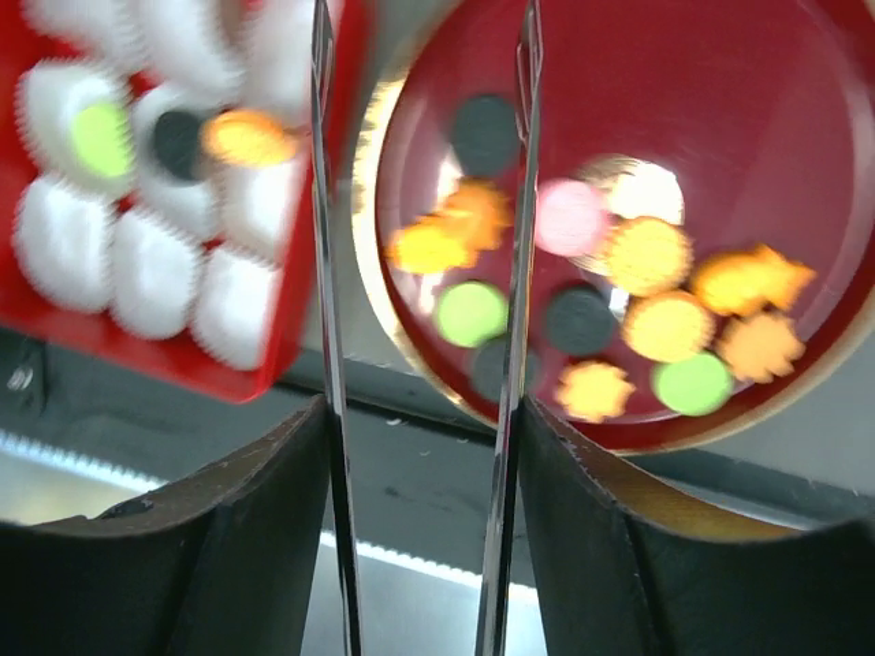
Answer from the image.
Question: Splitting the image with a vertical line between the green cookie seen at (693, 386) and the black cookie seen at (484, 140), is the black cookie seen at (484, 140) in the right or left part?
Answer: Left.

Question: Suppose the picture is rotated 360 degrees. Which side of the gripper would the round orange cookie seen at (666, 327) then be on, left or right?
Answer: Right.

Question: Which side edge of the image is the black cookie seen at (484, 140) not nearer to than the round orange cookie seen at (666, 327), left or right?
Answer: Right.

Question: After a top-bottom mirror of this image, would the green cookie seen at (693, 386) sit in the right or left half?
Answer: Right.

